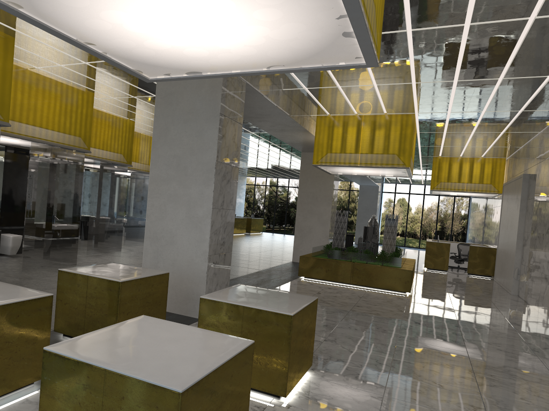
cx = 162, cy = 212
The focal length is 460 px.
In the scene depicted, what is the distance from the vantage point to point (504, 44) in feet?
28.2

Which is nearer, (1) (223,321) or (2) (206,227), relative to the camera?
(1) (223,321)

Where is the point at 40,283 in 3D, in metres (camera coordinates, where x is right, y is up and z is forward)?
(-3.22, -1.87, 11.96)

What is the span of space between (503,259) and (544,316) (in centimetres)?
740

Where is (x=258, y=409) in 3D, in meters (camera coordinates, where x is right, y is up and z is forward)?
(1.14, -2.39, 5.54)

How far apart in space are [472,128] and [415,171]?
16583mm

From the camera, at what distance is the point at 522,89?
11.2 metres

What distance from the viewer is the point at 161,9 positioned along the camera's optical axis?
413 centimetres

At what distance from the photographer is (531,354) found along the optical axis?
9098mm

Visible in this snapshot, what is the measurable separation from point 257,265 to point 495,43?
1252 centimetres

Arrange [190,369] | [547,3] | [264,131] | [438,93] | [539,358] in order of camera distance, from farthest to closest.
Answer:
1. [264,131]
2. [438,93]
3. [539,358]
4. [547,3]
5. [190,369]

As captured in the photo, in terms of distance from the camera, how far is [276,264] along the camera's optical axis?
68.2ft

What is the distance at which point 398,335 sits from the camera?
380 inches

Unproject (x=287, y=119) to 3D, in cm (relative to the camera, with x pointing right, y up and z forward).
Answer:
(398, 297, 1462)

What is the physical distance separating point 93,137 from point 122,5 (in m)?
14.3

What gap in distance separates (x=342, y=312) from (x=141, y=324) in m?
8.43

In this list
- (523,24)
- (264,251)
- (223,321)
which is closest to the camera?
(223,321)

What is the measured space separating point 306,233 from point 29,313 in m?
18.7

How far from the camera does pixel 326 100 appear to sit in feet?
45.6

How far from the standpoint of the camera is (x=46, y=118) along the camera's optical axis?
540 inches

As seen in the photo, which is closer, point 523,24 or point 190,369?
point 190,369

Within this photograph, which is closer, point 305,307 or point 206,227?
point 305,307

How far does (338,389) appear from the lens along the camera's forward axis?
6.40m
